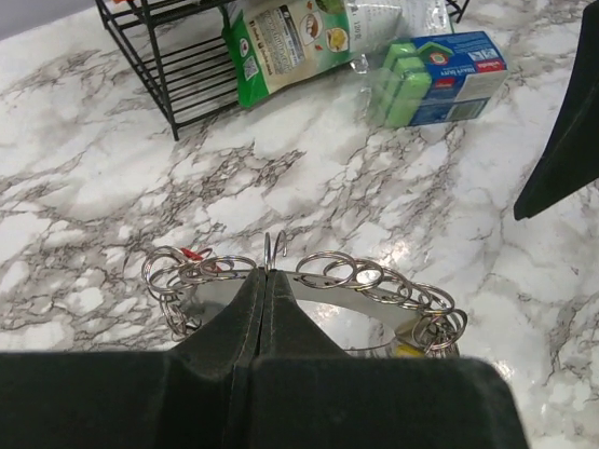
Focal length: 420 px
**Question:** Point (594, 90) closer than point (266, 54)? Write 1 for yes and 0 for no.
**Answer:** 1

**Question:** Camera distance of point (125, 145)? Tell me briefly.
**Answer:** Looks like 438 mm.

**Question:** Estimate how far point (256, 78) lies from point (505, 304) in the physical scene. Tell me briefly.
**Answer:** Straight line: 330 mm.

**Question:** Point (256, 78) is how far from the camera? Tell me briefly.
**Answer:** Point (256, 78) sits about 428 mm away.

**Question:** Give the 3D distance separating point (255, 44) and point (143, 68). Tell me briefly.
**Answer:** 142 mm or so.

**Question:** Checking: how far is point (266, 54) from point (125, 145)? Tell me briefly.
**Answer:** They're about 173 mm apart.

